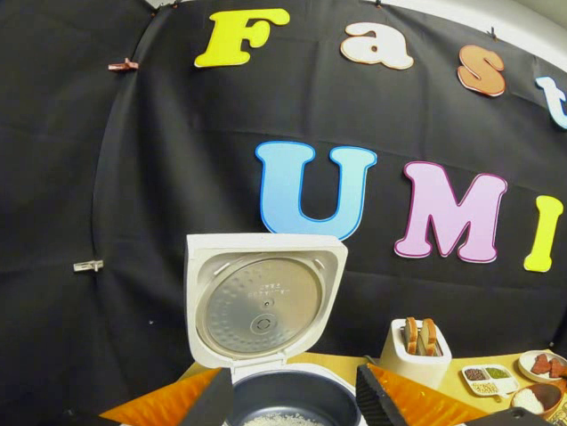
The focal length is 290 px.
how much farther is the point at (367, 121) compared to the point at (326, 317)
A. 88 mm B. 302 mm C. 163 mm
B
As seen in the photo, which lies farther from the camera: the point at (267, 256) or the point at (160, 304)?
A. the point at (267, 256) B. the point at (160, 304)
B
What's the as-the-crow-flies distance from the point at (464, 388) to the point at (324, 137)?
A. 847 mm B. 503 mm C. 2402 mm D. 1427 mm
A
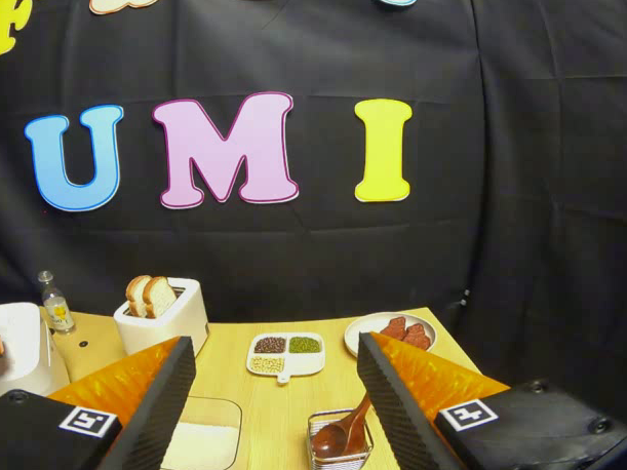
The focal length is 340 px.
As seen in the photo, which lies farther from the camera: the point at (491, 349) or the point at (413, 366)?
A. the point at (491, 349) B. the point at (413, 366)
A
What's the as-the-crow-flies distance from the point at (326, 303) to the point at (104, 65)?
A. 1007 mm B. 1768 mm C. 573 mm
A
